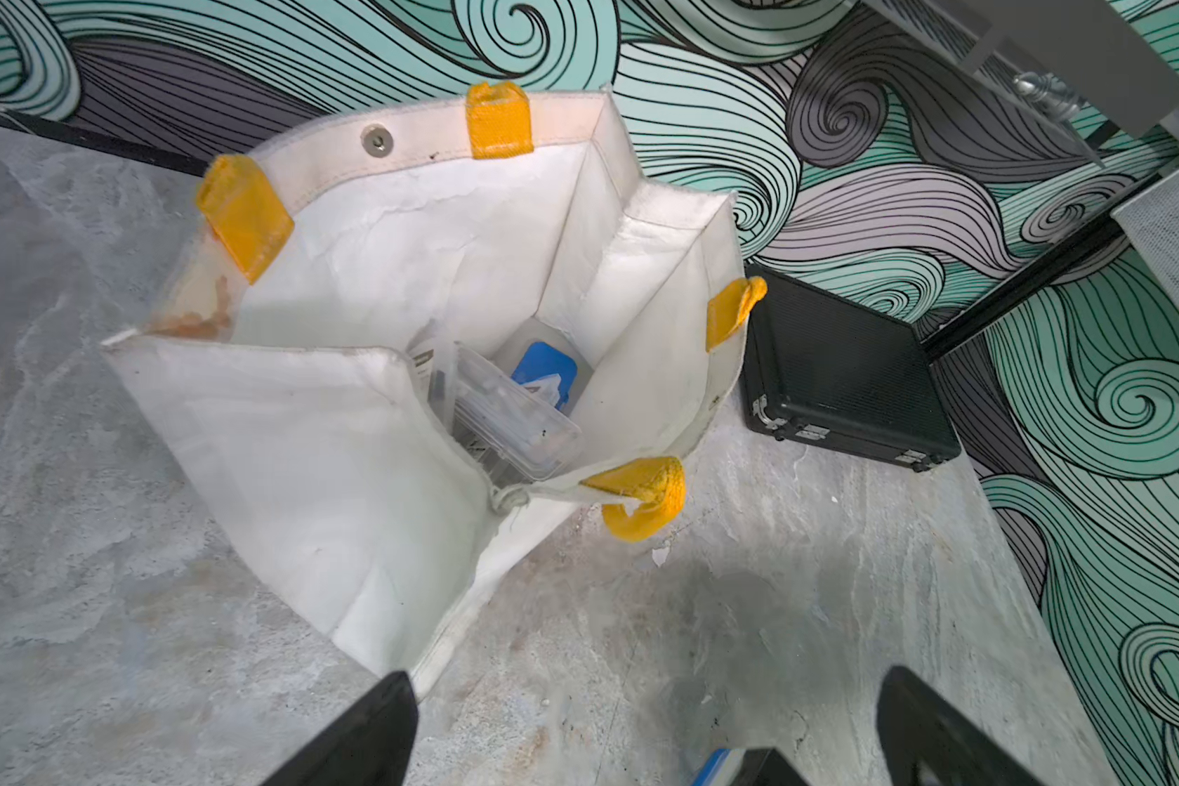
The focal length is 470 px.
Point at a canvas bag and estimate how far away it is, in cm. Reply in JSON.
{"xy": [485, 214], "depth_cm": 31.3}
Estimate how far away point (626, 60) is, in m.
0.415
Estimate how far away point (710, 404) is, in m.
0.263
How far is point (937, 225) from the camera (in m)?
0.632
